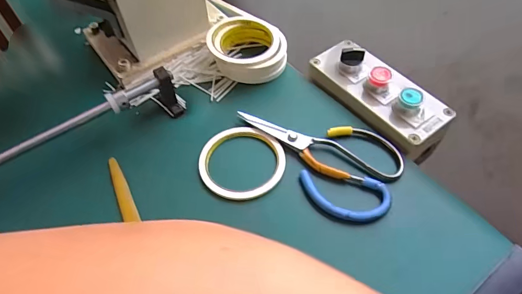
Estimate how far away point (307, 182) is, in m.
0.394
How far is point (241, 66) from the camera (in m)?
0.458
